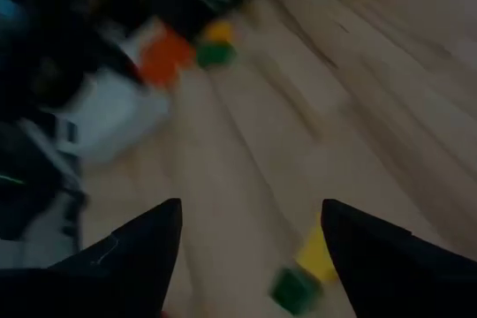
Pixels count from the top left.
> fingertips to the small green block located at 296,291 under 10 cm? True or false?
False
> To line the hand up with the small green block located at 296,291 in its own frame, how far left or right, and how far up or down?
Right: 5.1 cm, then down: 14.6 cm
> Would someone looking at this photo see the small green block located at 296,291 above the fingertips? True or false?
False
